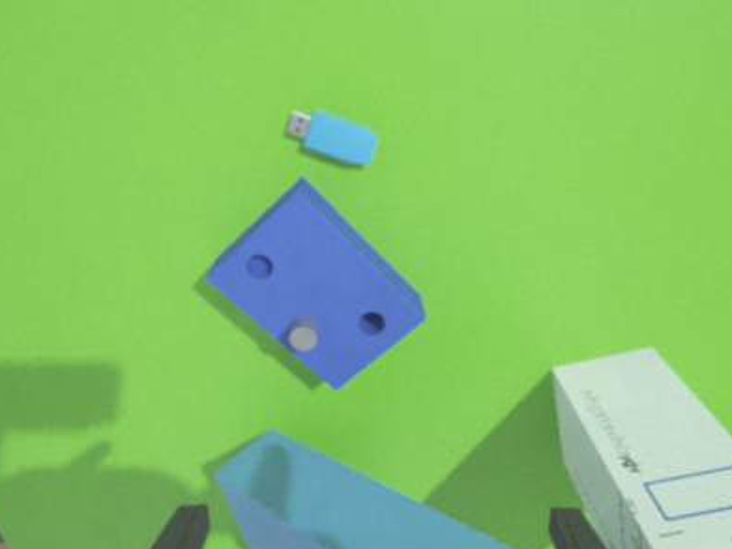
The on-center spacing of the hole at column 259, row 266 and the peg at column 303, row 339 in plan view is 0.03 m.
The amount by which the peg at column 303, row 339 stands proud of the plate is 0.01 m.
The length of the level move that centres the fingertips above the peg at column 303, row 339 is 0.03 m.
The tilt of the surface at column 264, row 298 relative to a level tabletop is 0 degrees.
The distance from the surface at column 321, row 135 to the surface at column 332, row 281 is 0.05 m.
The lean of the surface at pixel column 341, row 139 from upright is 90 degrees.
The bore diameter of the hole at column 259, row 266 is 0.01 m.
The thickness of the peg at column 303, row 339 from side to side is 0.01 m.
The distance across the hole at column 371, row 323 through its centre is 0.01 m.
